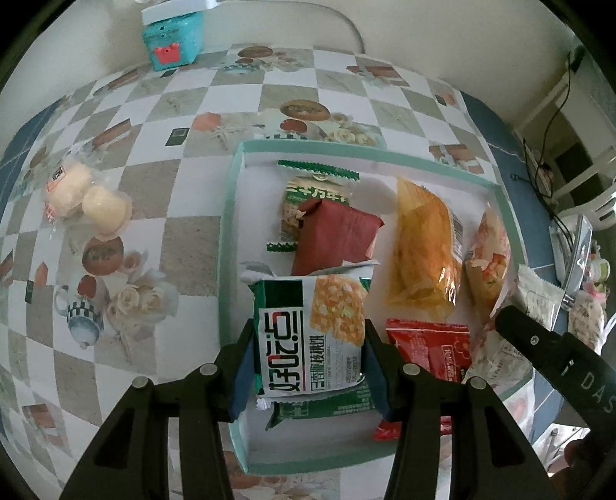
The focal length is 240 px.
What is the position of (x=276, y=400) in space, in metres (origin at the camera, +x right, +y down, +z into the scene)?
(-0.014, 0.063, 0.097)

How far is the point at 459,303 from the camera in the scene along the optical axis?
0.179m

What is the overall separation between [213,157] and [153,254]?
0.319 ft

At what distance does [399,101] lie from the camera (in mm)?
249

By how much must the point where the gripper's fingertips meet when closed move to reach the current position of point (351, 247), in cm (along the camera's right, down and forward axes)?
(2.5, -4.4, 0.0)

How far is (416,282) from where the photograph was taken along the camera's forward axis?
0.144 meters

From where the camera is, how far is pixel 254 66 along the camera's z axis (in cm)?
23.0

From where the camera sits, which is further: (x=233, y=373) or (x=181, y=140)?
(x=181, y=140)

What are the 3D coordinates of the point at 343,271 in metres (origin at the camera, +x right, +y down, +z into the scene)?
(0.016, 0.003, 0.102)

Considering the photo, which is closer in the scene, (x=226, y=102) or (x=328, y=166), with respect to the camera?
(x=328, y=166)

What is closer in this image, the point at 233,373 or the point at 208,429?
the point at 208,429

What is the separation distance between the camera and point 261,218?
0.170 meters

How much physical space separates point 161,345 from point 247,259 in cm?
9.0

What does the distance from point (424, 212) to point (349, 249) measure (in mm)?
73

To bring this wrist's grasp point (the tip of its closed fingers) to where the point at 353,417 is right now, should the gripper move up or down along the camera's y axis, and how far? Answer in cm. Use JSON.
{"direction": "down", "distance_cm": 7.6}

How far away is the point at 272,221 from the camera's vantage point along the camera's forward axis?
6.70 inches

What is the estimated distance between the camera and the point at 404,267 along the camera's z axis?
0.156m

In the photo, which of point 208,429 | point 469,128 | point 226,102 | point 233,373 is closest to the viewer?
point 208,429

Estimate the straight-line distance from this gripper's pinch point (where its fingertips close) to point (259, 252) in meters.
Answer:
0.063

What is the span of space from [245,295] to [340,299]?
0.262 ft

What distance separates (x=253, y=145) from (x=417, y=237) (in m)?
0.138

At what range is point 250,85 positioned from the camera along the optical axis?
21.6 cm

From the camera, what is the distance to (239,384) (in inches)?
2.94

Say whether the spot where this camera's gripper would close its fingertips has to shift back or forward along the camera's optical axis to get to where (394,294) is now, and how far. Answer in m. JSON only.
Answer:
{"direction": "forward", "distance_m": 0.034}

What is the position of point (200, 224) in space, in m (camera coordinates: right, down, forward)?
(-0.081, -0.031, 0.165)

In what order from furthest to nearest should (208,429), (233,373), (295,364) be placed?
1. (295,364)
2. (233,373)
3. (208,429)

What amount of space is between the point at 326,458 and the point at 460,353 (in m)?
0.116
